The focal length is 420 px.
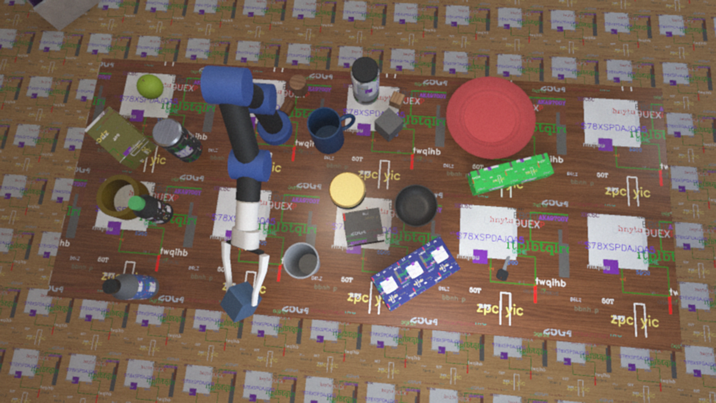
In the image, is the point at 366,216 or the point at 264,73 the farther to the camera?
the point at 264,73

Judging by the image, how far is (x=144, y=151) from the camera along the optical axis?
3.317 feet

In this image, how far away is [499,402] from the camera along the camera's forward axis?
4.846ft

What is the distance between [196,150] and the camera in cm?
100.1

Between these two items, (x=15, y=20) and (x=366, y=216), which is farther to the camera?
(x=15, y=20)

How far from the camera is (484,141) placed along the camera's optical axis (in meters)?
1.004

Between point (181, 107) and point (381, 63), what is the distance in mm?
965

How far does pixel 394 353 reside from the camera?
1.526 m

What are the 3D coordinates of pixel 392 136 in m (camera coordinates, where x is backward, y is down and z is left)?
(-1.004, -0.156, -0.083)

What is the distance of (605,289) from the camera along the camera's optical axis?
36.37 inches

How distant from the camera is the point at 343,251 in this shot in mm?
965

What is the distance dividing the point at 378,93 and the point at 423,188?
0.257 meters

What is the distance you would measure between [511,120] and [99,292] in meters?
1.048

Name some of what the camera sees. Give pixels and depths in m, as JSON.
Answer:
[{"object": "cube", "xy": [239, 301], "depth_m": 0.834}, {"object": "block", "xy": [396, 100], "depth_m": 1.009}, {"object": "plate", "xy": [491, 117], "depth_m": 1.016}]

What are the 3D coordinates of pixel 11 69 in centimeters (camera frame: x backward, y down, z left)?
(-184.2, -57.6, 151.8)

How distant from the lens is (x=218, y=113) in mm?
1052

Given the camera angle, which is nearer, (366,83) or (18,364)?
(366,83)

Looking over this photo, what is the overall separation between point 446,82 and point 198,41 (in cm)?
127.6
